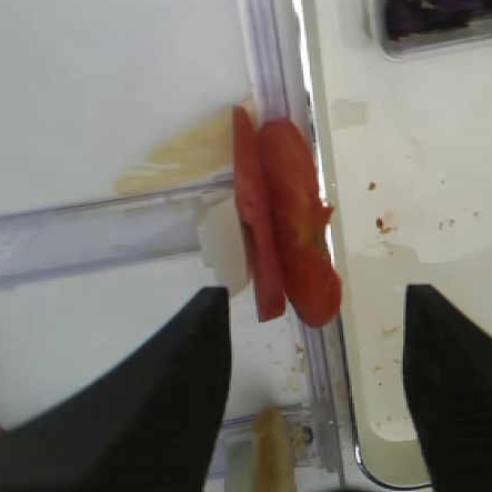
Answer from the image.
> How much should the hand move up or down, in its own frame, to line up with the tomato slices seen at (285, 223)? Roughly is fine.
Move the gripper 2 centimetres down.
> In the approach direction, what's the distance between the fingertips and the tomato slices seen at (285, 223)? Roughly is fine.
Estimated 10 centimetres.
